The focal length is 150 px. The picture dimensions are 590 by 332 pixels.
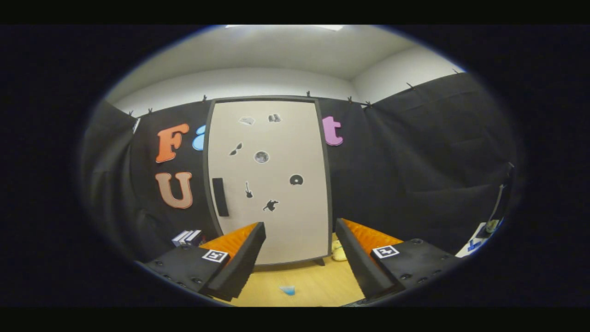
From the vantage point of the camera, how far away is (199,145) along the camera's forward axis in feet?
2.896

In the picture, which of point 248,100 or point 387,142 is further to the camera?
point 387,142

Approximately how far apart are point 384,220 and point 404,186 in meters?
0.409

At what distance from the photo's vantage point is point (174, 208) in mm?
781

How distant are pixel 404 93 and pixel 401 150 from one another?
590mm

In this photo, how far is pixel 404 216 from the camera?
98.1 cm

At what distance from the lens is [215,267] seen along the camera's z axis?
61 mm

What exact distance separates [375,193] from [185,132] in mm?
1676

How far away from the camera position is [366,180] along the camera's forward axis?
123.1 centimetres

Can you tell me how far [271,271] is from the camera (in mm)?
545

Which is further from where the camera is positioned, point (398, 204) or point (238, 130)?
point (398, 204)

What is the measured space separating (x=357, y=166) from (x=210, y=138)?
1138 mm

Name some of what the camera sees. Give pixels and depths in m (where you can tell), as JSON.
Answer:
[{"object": "tabletop", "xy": [318, 288]}, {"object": "cabinet", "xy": [269, 180], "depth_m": 0.443}, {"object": "dark vertical handle", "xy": [220, 197], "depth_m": 0.386}]

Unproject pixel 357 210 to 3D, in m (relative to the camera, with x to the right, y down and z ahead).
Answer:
(0.514, 0.382, 1.197)

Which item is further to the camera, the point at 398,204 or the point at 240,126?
the point at 398,204

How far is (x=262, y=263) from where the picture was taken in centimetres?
43.9

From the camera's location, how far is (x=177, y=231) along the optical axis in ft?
2.519

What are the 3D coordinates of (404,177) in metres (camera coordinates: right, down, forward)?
(0.867, 0.049, 1.004)
